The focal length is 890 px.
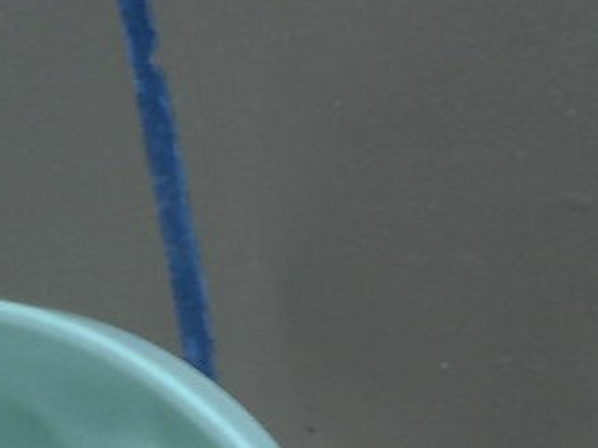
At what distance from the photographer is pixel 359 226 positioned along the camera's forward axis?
23.8 centimetres

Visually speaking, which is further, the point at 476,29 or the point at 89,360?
the point at 476,29

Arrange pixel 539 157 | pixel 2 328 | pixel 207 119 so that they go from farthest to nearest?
1. pixel 207 119
2. pixel 539 157
3. pixel 2 328

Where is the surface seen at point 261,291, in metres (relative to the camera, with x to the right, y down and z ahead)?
(-0.010, 0.019, 0.246)

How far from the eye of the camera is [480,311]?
23.2cm

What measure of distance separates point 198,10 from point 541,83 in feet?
0.312

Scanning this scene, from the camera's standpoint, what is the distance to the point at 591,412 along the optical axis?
22.7 cm

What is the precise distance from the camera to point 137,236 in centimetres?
25.4

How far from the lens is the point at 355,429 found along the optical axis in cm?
24.1

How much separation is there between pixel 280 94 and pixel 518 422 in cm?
10.7

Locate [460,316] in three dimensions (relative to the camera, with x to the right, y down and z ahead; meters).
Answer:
(0.042, 0.024, 0.233)

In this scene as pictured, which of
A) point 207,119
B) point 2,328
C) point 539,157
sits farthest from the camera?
point 207,119

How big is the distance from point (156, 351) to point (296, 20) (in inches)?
3.86

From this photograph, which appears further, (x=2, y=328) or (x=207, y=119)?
(x=207, y=119)

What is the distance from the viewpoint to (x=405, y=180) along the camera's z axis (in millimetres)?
235

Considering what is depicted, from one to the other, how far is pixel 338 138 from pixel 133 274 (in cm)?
7.1

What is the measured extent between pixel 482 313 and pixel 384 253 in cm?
3.0

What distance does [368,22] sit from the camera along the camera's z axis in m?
0.235

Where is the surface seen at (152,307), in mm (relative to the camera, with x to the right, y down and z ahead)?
(-42, 24, 254)

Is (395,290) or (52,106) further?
(52,106)

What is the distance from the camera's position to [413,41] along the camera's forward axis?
0.232 meters

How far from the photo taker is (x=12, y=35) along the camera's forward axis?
261 millimetres
